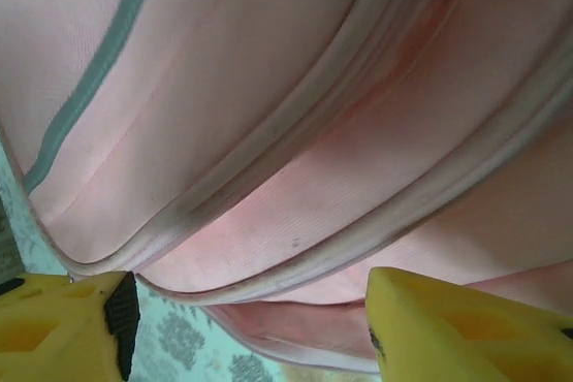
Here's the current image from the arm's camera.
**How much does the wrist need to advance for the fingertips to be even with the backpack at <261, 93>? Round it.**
0.03 meters from the fingertips.

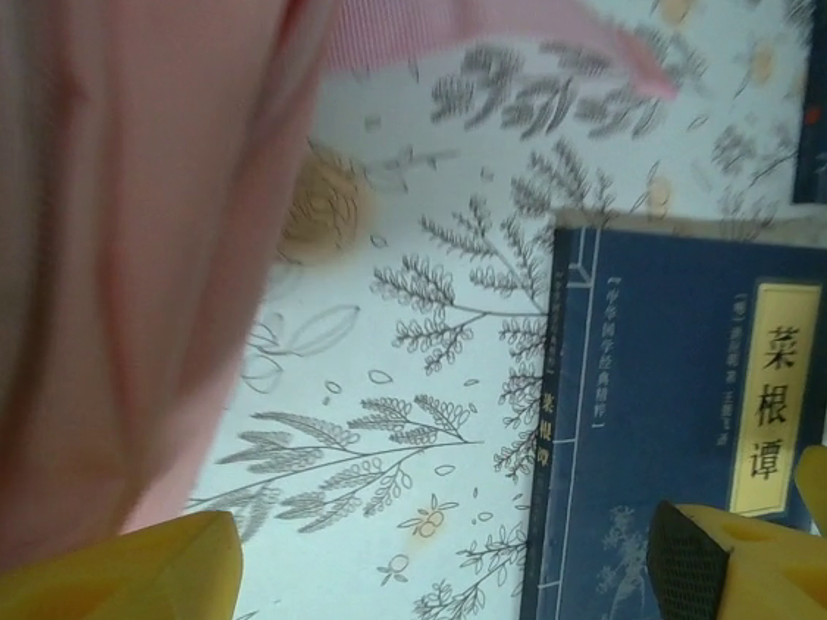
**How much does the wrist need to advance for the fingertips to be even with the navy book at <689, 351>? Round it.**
0.10 meters from the fingertips.

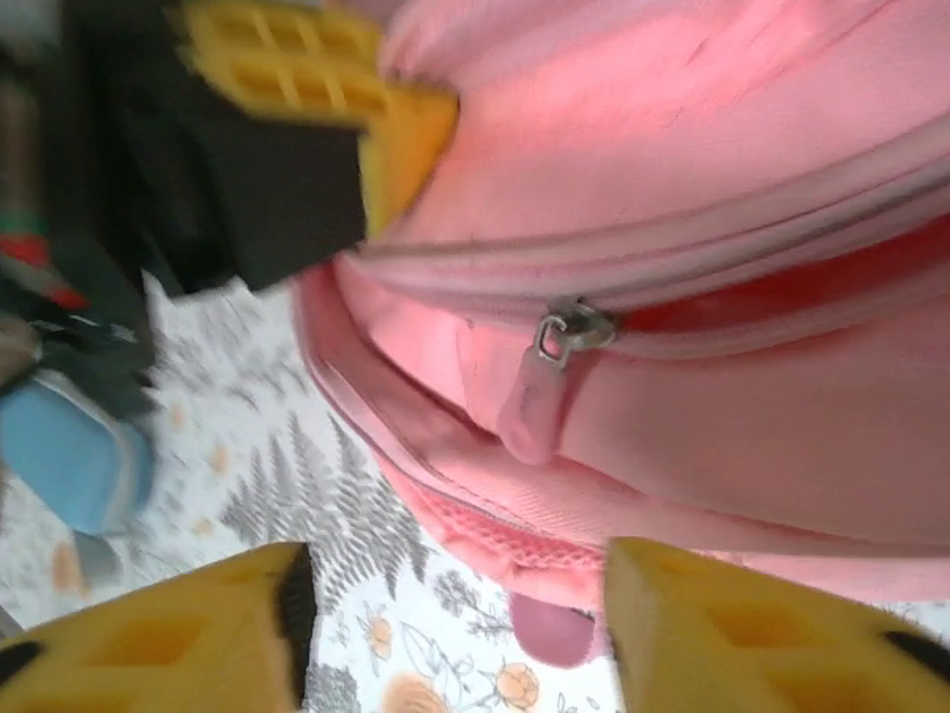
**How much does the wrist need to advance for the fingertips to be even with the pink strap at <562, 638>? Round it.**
0.09 meters from the fingertips.

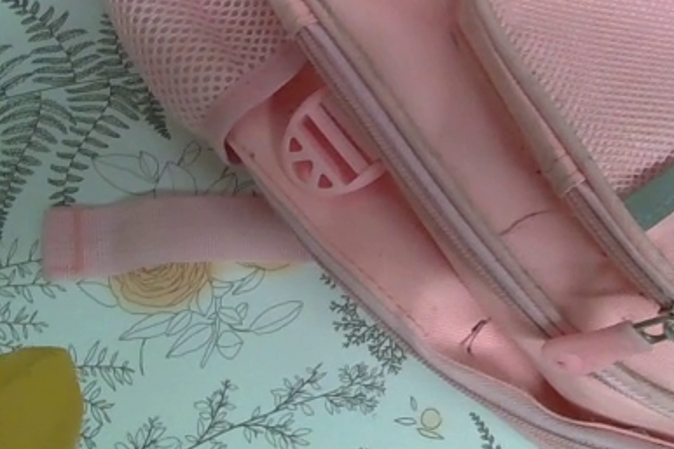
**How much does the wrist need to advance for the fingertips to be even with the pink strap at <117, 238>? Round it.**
0.14 meters from the fingertips.

